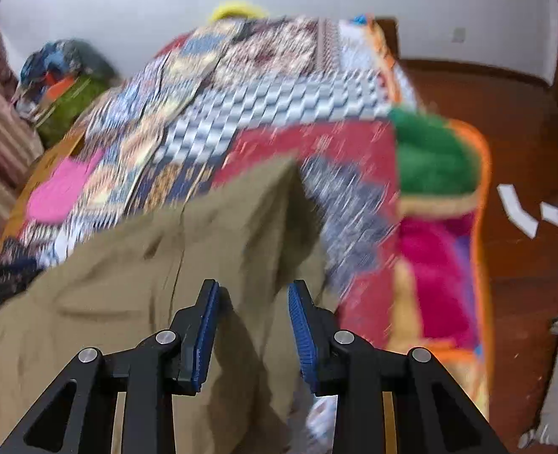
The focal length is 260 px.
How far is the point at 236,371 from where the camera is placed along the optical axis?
11.3 centimetres

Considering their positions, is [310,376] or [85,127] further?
[85,127]

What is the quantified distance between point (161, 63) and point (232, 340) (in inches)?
26.19

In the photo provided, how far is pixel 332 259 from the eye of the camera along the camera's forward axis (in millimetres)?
175

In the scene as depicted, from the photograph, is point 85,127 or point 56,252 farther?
point 85,127

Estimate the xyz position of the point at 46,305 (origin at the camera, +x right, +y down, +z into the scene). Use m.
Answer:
(-0.209, 0.073, 0.158)

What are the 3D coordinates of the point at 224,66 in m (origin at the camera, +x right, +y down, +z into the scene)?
(-0.085, -0.271, 0.373)

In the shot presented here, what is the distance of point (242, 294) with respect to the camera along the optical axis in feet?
0.432

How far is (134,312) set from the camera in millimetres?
144

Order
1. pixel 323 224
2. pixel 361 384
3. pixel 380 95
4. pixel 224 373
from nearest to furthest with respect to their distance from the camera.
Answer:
1. pixel 361 384
2. pixel 224 373
3. pixel 323 224
4. pixel 380 95

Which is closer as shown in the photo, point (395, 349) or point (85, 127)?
point (395, 349)

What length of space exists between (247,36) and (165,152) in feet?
1.208

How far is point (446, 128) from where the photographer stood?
200 mm

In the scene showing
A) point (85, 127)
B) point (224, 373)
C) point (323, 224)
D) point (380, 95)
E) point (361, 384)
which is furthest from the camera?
point (85, 127)

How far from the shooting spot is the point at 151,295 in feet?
0.483

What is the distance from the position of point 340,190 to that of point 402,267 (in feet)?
0.256

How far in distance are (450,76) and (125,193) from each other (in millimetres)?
1665

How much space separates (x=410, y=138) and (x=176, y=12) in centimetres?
150.0

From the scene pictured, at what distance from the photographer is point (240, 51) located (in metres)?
0.381

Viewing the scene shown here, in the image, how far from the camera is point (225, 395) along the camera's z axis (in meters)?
0.106

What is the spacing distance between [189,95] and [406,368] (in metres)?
0.387

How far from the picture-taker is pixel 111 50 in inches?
44.10

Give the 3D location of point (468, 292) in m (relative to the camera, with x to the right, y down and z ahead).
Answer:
(0.181, 0.061, 0.192)
